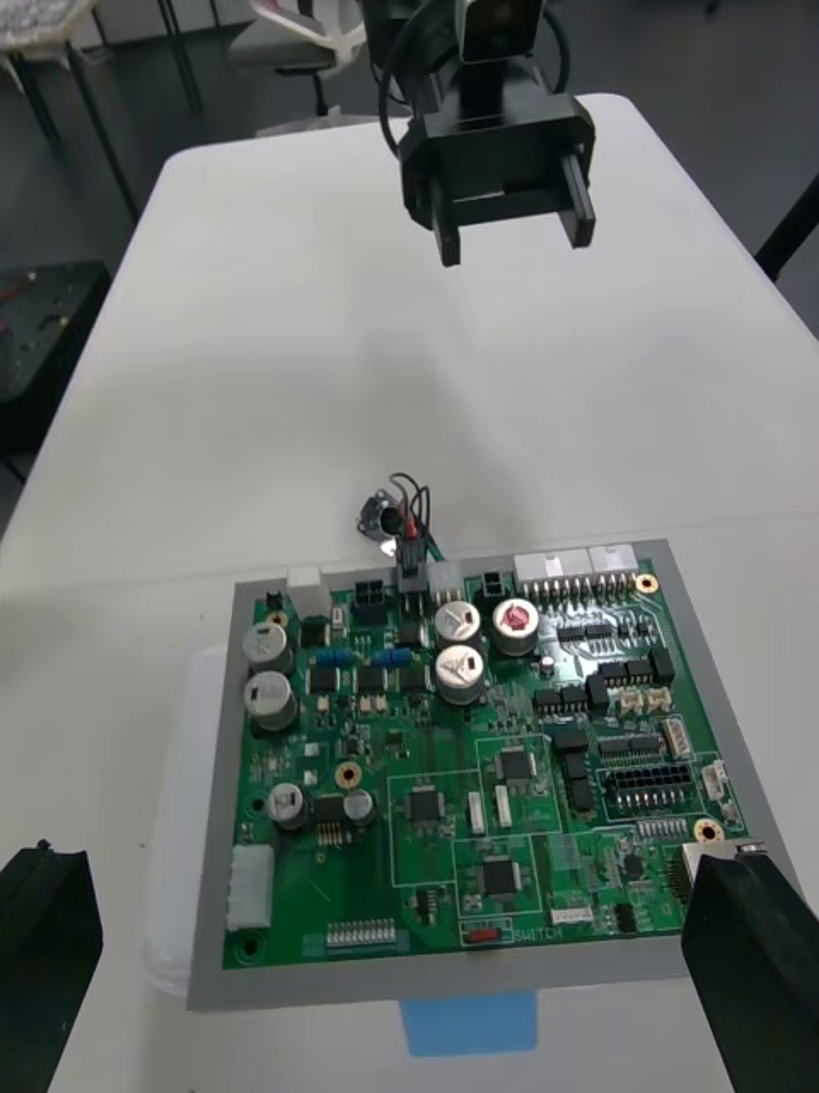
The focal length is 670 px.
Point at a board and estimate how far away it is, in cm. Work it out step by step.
Pixel: (533, 806)
Endpoints: (239, 781), (715, 744)
Size in the image = sqrt((715 - 239)^2 + (781 - 744)^2) = 477 px
Physical size ≈ 17.1 cm
Distance from the camera = focal length * physical size / size in the image = 670 * 17.1 / 477 = 24.0 cm
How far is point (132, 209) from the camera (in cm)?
233.8
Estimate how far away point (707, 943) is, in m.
0.098
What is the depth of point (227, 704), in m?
0.264
